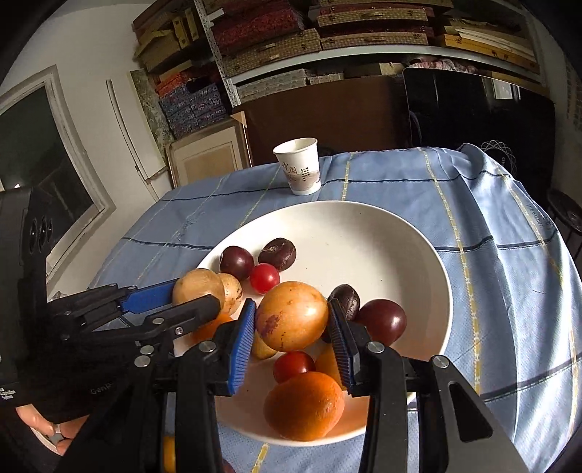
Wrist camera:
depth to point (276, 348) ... 0.11 meters
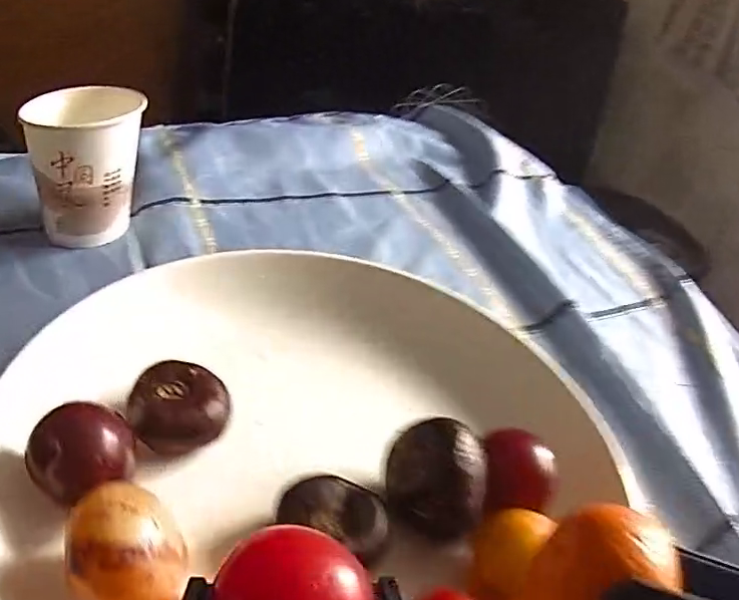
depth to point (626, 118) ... 1.52 meters
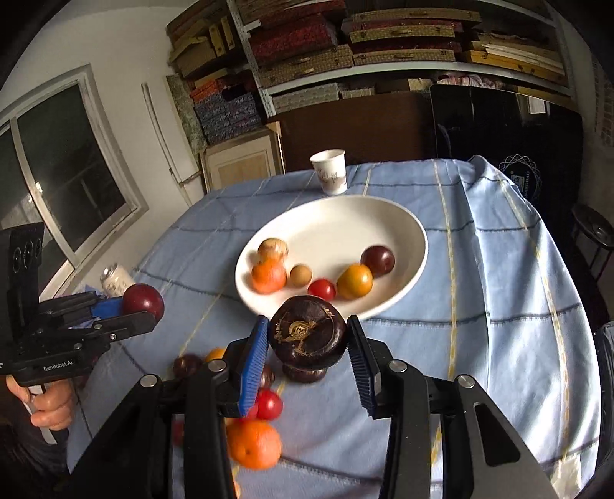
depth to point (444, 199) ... 0.38 meters
